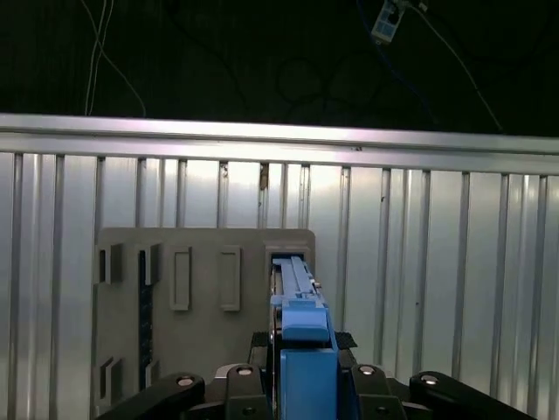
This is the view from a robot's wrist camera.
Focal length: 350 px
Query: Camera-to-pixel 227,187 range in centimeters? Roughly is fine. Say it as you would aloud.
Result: thirty-four centimetres
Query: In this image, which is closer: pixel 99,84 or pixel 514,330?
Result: pixel 514,330
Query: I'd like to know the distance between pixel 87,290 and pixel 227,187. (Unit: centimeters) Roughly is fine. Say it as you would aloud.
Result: seventeen centimetres
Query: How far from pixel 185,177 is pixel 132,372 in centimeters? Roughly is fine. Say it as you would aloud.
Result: nineteen centimetres
